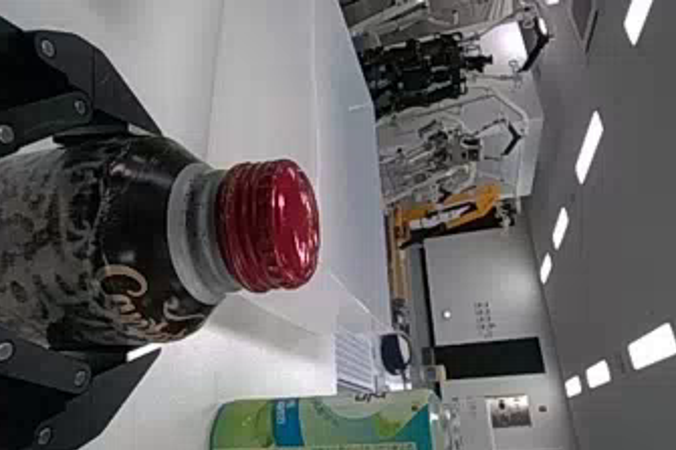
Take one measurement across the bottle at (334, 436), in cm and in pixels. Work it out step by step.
Real size ≈ 15.9 cm
Opposite edges: (210, 436), (459, 436)
Apparent size = 459 − 210 = 249 px
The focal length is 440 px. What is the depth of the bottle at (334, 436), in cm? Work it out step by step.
Depth = focal length × real size ÷ apparent size = 440 × 15.9 ÷ 249 = 28.1 cm
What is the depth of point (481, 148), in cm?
396.8
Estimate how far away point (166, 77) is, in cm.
30.3
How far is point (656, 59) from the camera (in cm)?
347.4
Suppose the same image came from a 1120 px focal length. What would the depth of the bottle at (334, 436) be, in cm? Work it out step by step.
Depth = focal length × real size ÷ apparent size = 1120 × 15.9 ÷ 249 = 71.5 cm
